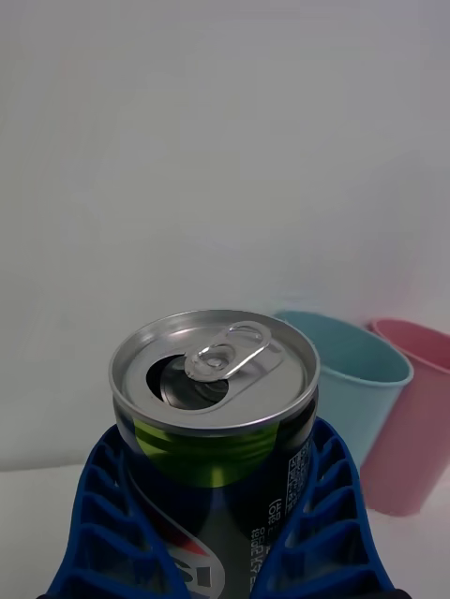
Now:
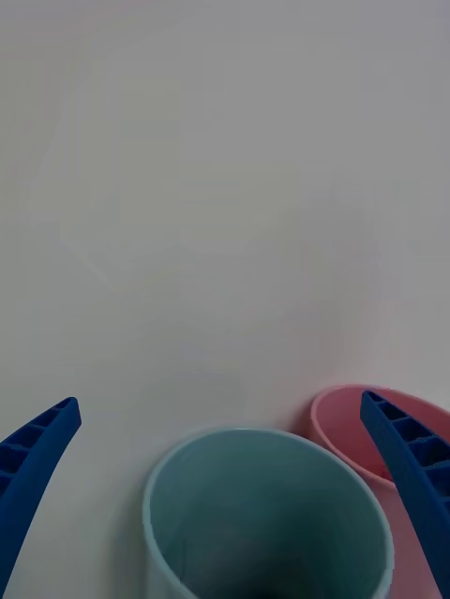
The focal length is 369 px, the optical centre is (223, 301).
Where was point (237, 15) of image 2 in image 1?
[391, 38]
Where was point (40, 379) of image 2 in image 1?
[235, 231]
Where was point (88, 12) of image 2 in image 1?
[311, 34]
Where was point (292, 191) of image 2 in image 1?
[400, 157]
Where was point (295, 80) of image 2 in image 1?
[419, 83]
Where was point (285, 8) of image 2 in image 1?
[423, 35]
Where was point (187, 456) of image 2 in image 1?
[294, 314]
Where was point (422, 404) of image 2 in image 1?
out of view
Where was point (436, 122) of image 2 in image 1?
out of view
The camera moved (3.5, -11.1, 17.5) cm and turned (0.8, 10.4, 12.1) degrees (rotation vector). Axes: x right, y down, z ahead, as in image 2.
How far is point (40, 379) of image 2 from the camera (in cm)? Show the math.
In image 1: (235, 231)
Lens distortion: small
With the camera's turn undone = (235, 231) rotated by (-0.8, -10.4, -12.1) degrees = (153, 241)
Parallax in y = 241 - 379 = -138 px
Pixels from centre = 241 - 301 = -60 px
Depth = (focal length * move down - pixels from centre * move ahead) / parallax = (369 * (-11.1) - (-60) * 17.5) / (-138) = (-4095.9 - (-1050)) / (-138) = -3045.9 / (-138) = 22.1 cm
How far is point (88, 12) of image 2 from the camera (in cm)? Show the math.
In image 1: (311, 34)
Lens distortion: small
With the camera's turn undone = (311, 34) rotated by (-0.8, -10.4, -12.1) degrees = (187, 40)
Parallax in x = 187 - 88 = 99 px
Pixels from centre = 187 - 223 = -36 px
Depth = (focal length * move right - pixels from centre * move ahead) / parallax = (369 * 3.5 - (-36) * 17.5) / 99 = (1291.5 - (-630)) / 99 = 1921.5 / 99 = 19.4 cm
